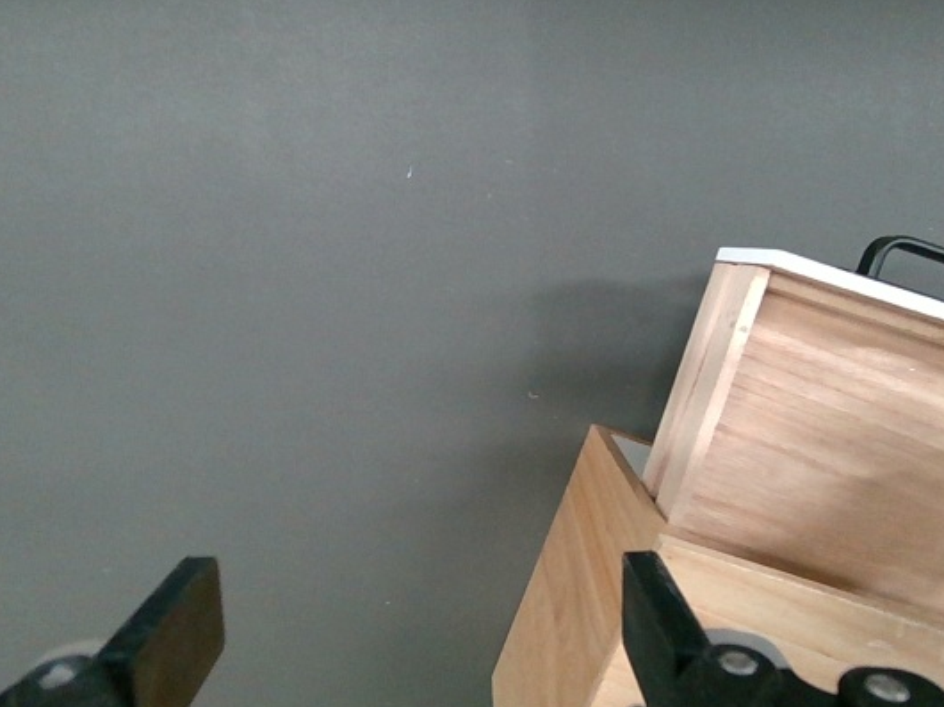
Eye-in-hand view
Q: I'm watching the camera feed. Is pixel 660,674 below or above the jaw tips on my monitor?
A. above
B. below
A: B
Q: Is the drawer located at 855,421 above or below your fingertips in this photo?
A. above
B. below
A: A
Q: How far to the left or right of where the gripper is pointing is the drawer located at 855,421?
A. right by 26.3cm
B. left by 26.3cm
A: A
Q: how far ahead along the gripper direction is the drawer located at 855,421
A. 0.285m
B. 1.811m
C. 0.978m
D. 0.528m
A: A
